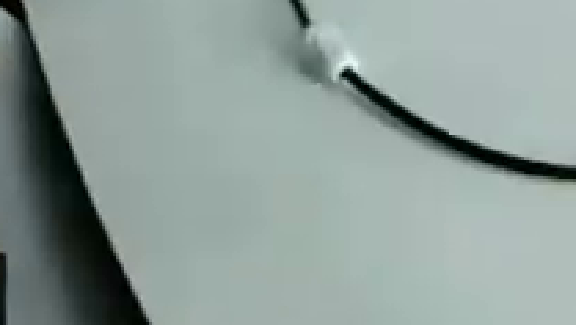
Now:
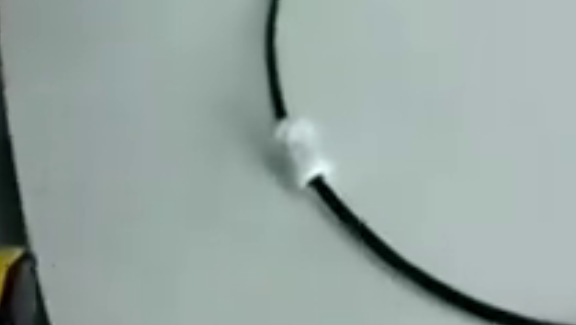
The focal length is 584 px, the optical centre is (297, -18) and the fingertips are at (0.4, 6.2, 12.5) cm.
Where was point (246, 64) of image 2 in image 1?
out of view
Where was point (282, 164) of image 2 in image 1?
[313, 63]
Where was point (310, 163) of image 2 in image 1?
[339, 58]
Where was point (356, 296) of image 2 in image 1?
[392, 160]
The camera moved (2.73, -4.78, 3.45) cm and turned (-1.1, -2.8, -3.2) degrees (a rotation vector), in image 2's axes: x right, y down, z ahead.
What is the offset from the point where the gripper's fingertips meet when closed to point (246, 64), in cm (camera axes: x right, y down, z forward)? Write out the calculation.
Match in image 1: out of view, so can't triangulate
Depth by eye: about 32.0 cm
Right of the camera = (x - centre x) * depth / focal length = (246 - 297) * 32.0 / 584 = -2.8 cm
Down from the camera = (y - centre y) * depth / focal length = (64 - (-18)) * 32.0 / 584 = 4.5 cm
Offset = (right, down, depth) - fingertips = (-2.8, 4.5, 32.0) - (0.4, 6.2, 12.5) = (-3.2, -1.7, 19.5) cm
Between the fingers? no
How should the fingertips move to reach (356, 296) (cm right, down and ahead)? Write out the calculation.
Match in image 1: (392, 160)
Lens distortion: too large to triangulate
Depth by eye: about 20.5 cm
Right of the camera: about 2.3 cm
Down from the camera: about 12.3 cm
Offset = (right, down, depth) - fingertips = (2.3, 12.3, 20.5) - (0.4, 6.2, 12.5) = (1.9, 6.1, 8.0) cm
Between the fingers? no
